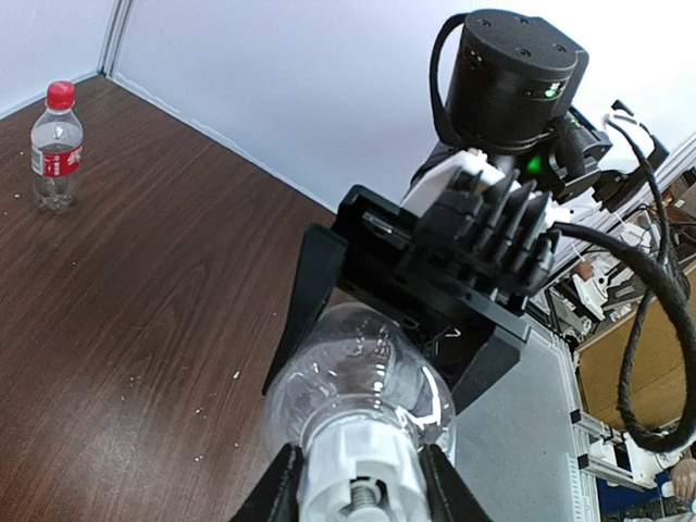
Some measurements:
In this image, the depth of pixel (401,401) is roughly 11.4 centimeters.
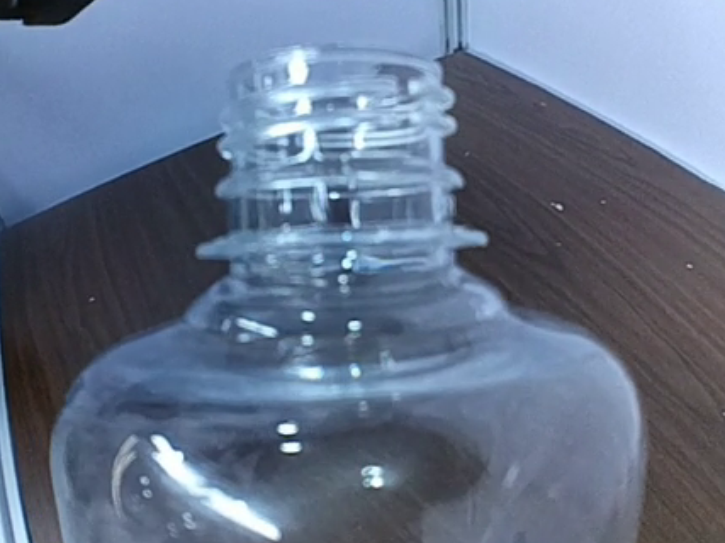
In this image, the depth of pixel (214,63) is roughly 69.0 centimeters.
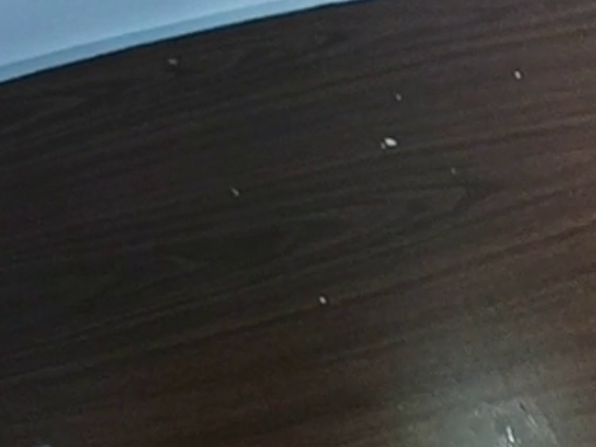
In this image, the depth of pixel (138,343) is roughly 42.0 centimeters.
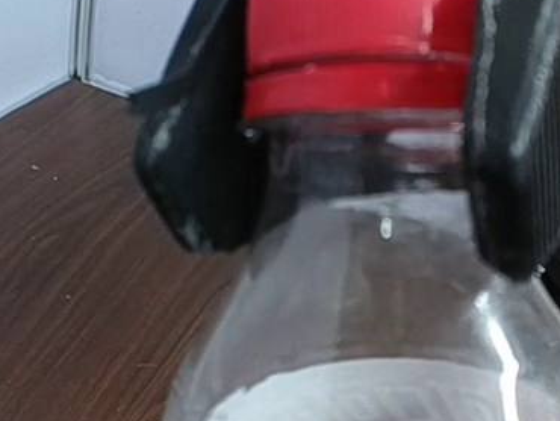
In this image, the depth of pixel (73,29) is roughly 76.3 centimeters.
